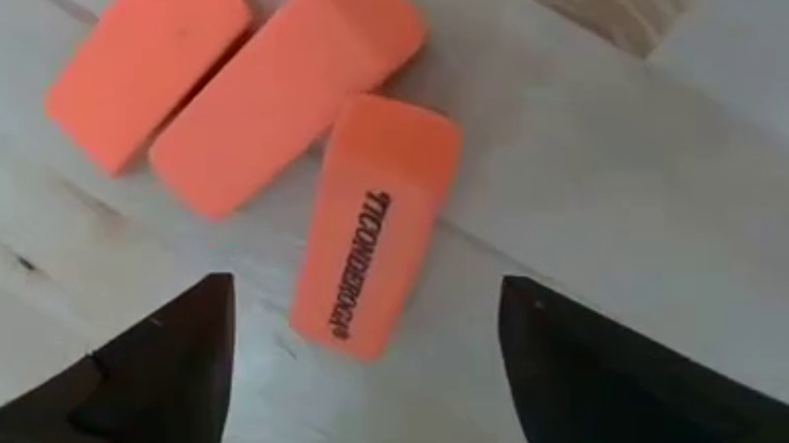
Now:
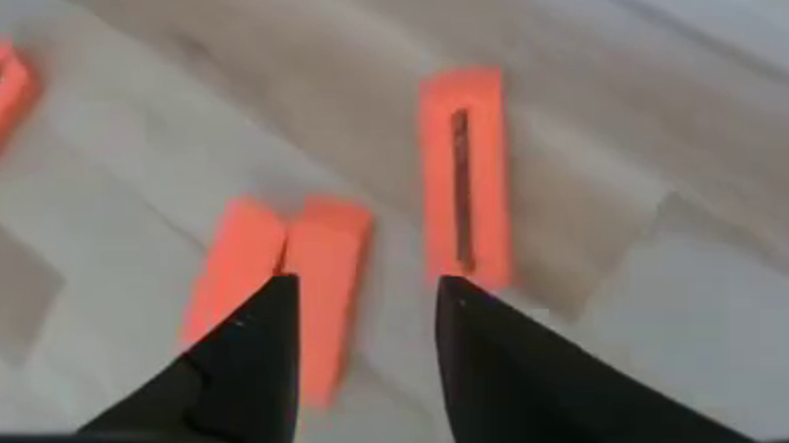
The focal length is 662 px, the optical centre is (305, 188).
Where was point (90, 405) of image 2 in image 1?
out of view
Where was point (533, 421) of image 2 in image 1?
on the gripper
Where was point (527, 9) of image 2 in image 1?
out of view
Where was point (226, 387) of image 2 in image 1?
on the gripper
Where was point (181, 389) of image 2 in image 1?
on the gripper
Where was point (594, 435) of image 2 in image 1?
on the gripper
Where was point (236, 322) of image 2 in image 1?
on the gripper
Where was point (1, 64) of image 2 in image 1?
out of view
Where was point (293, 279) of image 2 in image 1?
on the gripper
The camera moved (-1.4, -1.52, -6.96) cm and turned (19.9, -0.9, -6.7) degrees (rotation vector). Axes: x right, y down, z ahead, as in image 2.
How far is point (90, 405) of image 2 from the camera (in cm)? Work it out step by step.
Match in image 1: out of view, so can't triangulate
Depth by eye ≈ 23.6 cm
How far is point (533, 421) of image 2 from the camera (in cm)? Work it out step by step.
Match in image 1: it moves with the camera, so can't triangulate
Depth by eye ≈ 6.8 cm
